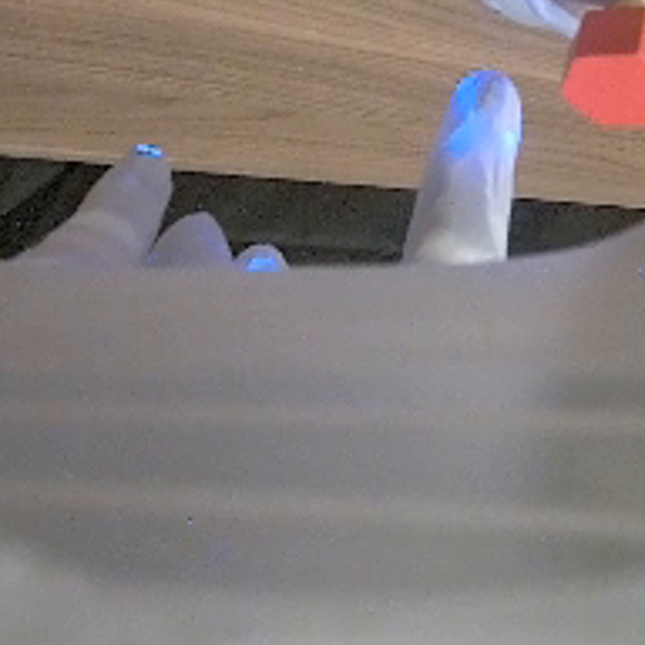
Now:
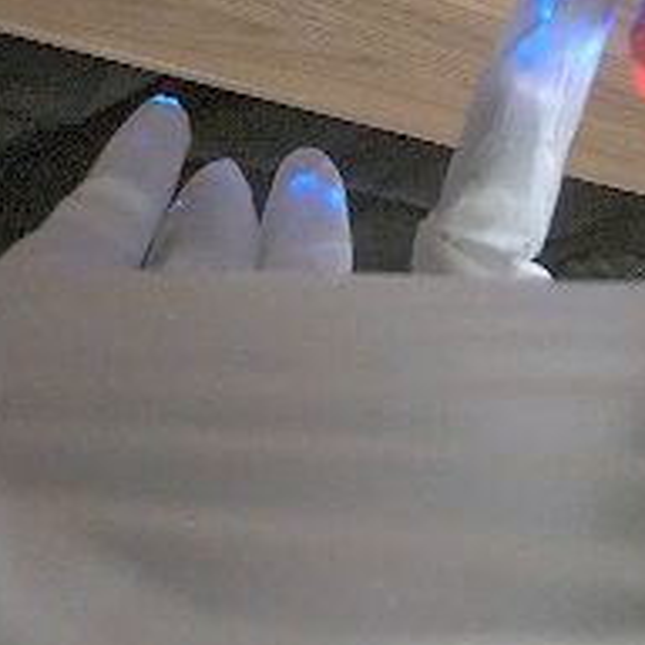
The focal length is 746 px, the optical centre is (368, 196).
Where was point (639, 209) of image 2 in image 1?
[544, 213]
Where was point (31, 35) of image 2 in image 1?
out of view
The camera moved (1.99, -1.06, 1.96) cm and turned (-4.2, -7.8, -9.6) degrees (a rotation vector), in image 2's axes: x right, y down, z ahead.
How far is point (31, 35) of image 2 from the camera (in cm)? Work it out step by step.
Same point in image 1: out of view, so can't triangulate
Depth by eye ≈ 51.7 cm
